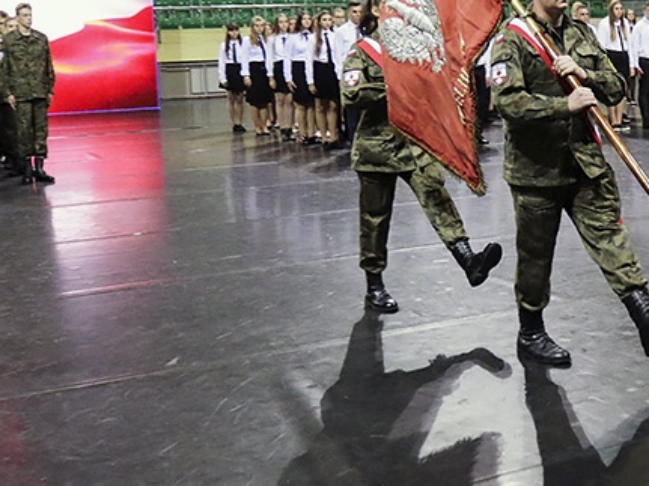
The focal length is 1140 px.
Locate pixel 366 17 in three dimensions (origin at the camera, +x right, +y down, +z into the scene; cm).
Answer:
(22, -119, 596)

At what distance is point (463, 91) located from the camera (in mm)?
4874

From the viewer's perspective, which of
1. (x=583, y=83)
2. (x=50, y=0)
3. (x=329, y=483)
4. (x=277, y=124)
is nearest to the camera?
(x=329, y=483)

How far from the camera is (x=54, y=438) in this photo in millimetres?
4343

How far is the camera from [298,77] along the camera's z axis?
14004 mm

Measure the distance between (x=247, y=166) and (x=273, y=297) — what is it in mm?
6390

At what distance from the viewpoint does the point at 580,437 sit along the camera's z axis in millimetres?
3987

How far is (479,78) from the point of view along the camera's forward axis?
14.6 meters

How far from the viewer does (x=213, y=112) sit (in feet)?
70.0

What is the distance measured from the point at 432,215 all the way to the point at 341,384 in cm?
145

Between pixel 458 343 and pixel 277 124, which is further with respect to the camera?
pixel 277 124

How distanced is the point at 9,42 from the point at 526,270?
834cm

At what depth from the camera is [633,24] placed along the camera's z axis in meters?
16.6

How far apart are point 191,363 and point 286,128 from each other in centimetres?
1078

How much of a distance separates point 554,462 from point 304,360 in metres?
1.63

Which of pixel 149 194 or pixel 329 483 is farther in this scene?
pixel 149 194

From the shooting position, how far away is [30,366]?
5.29m

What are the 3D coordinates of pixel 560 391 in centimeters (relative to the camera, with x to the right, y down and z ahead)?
(94, 59, 448)

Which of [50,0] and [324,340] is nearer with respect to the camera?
[324,340]

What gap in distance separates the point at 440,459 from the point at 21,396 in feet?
6.23

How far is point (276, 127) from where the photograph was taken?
16.4 metres

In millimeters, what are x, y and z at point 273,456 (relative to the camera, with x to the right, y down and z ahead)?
(-173, 739, 4028)

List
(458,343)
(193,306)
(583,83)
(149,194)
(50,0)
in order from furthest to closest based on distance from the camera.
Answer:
(50,0), (149,194), (193,306), (458,343), (583,83)
